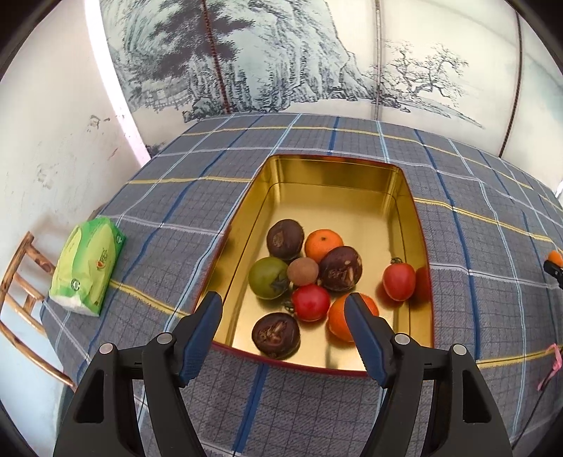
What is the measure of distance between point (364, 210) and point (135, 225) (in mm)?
341

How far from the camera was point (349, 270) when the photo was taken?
0.558ft

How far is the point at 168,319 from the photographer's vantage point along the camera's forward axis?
18.7 centimetres

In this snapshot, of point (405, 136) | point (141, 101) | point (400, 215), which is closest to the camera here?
point (400, 215)

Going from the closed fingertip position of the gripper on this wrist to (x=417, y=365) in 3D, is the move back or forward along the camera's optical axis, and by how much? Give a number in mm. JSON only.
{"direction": "back", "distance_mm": 76}

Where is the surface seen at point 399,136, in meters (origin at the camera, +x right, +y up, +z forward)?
(0.264, 0.229, 0.397)

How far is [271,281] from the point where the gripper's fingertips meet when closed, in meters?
0.045

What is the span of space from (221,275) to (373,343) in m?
0.144

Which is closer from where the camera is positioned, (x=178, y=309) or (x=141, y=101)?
(x=178, y=309)

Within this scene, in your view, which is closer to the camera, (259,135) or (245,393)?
(245,393)

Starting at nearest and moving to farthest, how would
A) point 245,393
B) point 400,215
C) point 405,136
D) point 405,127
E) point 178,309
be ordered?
point 245,393
point 178,309
point 400,215
point 405,136
point 405,127

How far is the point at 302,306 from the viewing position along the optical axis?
0.541ft

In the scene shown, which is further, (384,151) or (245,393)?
(384,151)

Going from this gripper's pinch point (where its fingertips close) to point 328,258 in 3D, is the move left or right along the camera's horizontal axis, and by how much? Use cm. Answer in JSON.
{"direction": "right", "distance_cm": 3.9}

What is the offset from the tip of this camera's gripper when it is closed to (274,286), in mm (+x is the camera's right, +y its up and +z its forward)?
(-6, -5, 44)

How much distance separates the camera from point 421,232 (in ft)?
0.545

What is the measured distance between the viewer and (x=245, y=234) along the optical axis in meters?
0.231

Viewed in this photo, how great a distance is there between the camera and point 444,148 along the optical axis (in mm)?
368

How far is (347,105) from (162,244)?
0.628 meters

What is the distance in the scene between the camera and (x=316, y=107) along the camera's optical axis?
0.582 meters

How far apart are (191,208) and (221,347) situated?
22.4 centimetres

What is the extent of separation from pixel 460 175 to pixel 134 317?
0.556 metres

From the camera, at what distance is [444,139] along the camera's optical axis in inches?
15.78

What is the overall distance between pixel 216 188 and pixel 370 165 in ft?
0.744

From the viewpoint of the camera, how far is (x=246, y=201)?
0.222 m

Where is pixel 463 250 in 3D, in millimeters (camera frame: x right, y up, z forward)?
(227, -16, 199)

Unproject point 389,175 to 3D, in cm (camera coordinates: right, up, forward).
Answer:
(13.9, 8.1, 24.7)
